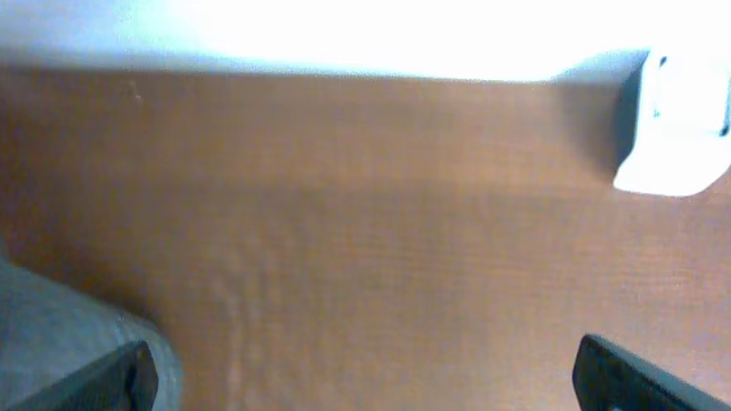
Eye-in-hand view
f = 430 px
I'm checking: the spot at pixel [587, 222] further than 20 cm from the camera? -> yes
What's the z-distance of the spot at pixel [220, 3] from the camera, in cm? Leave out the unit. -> 44.7
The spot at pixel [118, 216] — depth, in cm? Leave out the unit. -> 45.4
